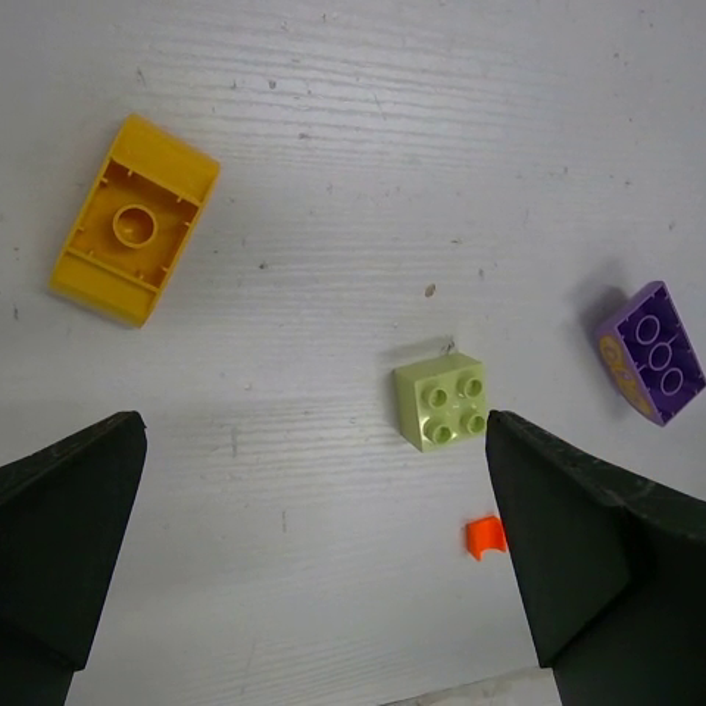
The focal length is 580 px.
Q: Ignoring the half of the frame that the purple brick located at (644, 346) is missing from, which half remains to look at, right or left?
A: Right
Q: Suppose the purple brick located at (644, 346) slid a tiny bit left within the picture. Would its on-screen distance from the green brick located at (441, 390) grow?
A: No
